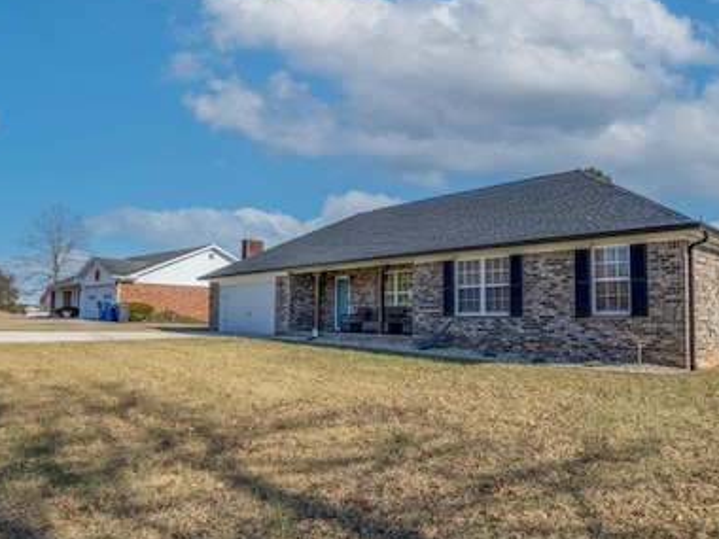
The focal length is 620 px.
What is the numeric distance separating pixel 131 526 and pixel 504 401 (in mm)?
5239

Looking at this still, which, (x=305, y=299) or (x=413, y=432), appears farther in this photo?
(x=305, y=299)

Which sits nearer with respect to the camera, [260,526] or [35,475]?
[260,526]

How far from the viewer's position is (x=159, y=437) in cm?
669

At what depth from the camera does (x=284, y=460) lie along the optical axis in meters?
5.74

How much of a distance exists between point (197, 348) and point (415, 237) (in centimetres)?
682

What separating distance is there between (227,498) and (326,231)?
21.0m

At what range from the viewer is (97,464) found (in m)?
5.80

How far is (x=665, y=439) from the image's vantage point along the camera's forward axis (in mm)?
6019

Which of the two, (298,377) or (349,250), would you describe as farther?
(349,250)

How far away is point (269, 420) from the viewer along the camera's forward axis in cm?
730

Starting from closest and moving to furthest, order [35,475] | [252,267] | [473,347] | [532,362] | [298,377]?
[35,475], [298,377], [532,362], [473,347], [252,267]

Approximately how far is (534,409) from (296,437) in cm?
312

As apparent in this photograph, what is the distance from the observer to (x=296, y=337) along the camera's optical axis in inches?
852

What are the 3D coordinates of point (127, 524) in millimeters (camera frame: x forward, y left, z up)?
(4357, 1548, -1740)

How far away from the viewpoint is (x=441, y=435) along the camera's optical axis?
6427 millimetres

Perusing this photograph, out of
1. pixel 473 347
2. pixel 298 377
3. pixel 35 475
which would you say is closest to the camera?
pixel 35 475

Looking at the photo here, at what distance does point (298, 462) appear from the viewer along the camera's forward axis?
5.67 meters

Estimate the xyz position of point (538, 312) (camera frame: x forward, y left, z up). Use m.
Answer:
(13.94, -4.18, -1.03)

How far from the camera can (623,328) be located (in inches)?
486

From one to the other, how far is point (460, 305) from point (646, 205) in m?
5.27

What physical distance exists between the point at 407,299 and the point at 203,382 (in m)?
10.2

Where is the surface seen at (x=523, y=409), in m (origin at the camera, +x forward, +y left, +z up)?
(7.69, -2.12, -1.81)
